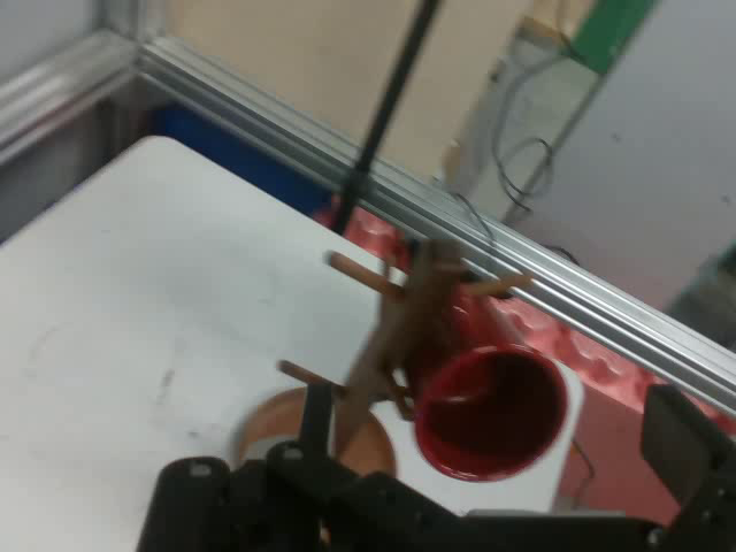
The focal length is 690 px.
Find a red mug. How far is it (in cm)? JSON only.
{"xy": [489, 396], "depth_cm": 49.9}
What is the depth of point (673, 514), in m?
1.292
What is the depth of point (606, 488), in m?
1.309
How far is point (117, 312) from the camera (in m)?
0.673
